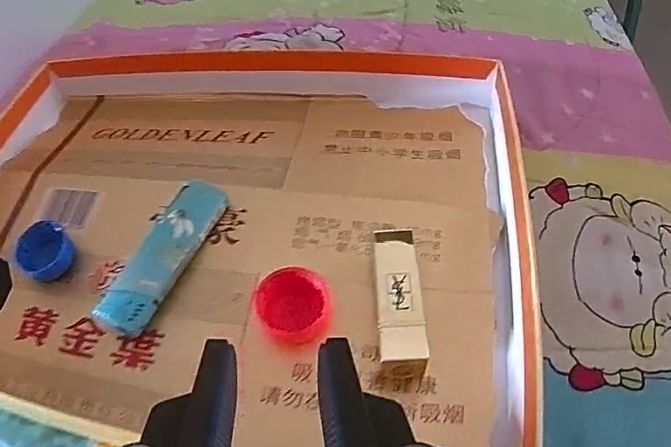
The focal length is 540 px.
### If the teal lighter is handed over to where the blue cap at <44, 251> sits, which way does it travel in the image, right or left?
left

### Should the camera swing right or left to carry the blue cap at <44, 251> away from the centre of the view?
right

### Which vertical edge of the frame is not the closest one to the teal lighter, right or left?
right

